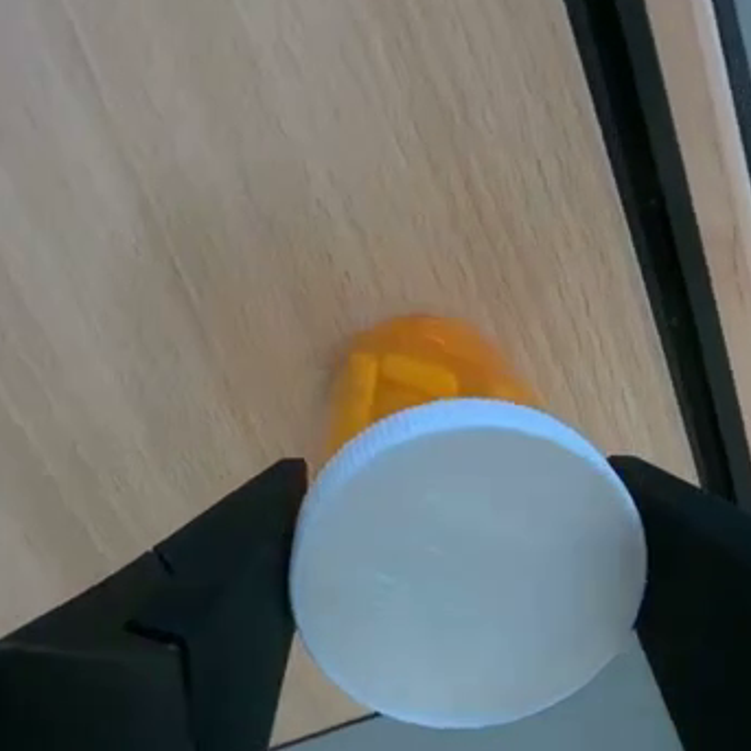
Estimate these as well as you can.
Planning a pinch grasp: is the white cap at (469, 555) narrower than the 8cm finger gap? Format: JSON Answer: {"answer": true}
